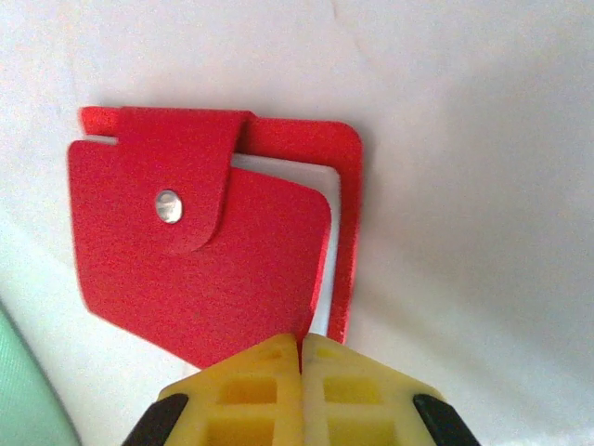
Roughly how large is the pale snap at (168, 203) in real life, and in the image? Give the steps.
Real size: about 1.0 cm
Opposite edges: (168, 190), (168, 223)
Size in pixels = 223 - 190 = 33 px
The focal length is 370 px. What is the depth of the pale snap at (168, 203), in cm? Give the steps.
Depth = focal length * real size / size in pixels = 370 * 1.0 / 33 = 11.2 cm
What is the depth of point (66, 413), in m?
0.21
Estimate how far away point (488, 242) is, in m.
0.08
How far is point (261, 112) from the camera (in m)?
0.10
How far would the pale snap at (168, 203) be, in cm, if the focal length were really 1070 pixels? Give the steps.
Depth = focal length * real size / size in pixels = 1070 * 1.0 / 33 = 32.4 cm
